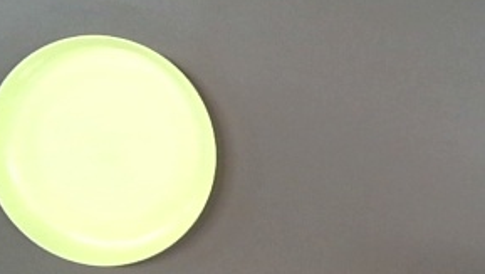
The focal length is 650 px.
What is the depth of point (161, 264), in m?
0.542
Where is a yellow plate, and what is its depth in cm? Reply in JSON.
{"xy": [99, 130], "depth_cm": 52.2}
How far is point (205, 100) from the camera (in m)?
0.522
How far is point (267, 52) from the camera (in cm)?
51.6
